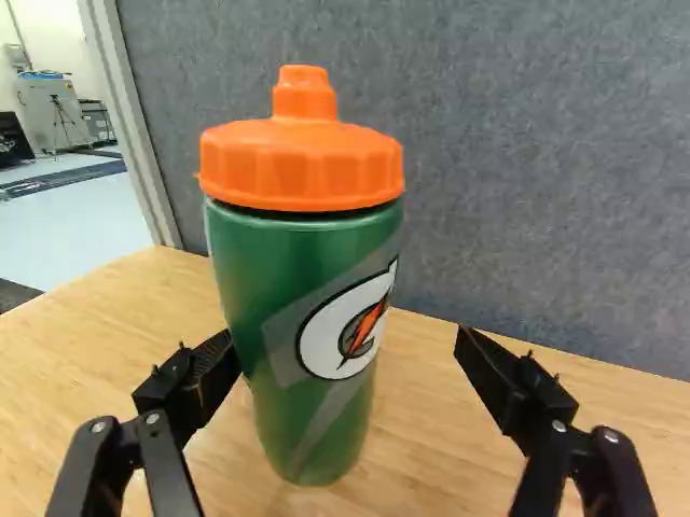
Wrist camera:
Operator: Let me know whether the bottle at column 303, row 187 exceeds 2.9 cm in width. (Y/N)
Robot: Y.
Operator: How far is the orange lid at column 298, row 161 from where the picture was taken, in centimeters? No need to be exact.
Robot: 7 cm.
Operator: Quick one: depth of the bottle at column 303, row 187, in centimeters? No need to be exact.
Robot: 7 cm.
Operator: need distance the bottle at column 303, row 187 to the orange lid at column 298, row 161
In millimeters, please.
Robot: 7 mm.
